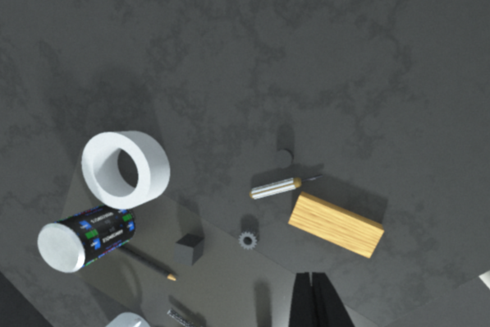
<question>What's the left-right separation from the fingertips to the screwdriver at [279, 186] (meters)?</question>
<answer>I'd say 0.019 meters left.</answer>
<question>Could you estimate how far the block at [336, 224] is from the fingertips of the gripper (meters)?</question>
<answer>0.277 meters.</answer>
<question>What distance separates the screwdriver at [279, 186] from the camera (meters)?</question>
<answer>About 0.399 meters from the camera.</answer>
